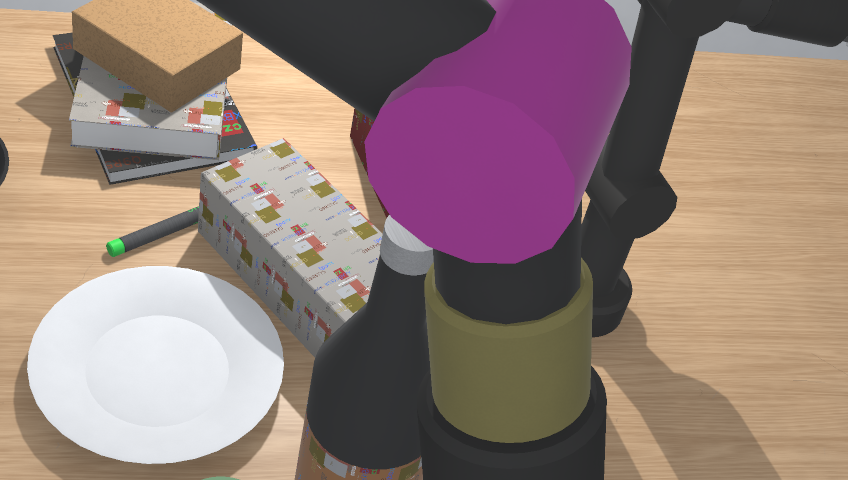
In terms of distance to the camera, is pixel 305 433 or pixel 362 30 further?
pixel 305 433

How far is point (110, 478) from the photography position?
832 mm

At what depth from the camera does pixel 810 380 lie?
99.8cm

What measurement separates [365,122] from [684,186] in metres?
0.30

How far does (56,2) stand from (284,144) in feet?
1.55

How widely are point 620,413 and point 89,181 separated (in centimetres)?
46.0

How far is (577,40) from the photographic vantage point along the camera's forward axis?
0.40 m

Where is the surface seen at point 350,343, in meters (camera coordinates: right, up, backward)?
(-0.039, -0.054, -0.660)

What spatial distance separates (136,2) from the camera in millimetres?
1056

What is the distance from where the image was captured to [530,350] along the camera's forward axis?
0.44m

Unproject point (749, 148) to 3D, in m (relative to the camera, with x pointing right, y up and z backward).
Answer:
(0.308, 0.087, -1.192)

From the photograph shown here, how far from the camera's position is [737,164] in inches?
46.16

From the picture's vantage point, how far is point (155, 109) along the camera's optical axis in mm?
1028

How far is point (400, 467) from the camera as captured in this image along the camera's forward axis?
27.46 inches

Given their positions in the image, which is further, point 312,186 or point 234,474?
point 312,186

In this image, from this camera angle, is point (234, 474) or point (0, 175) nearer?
point (234, 474)

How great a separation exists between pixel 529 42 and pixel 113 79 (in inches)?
28.34

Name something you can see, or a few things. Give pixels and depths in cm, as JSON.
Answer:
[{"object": "bottle", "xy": [372, 376], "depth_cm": 65.5}, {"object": "marker", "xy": [153, 232], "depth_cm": 97.7}]
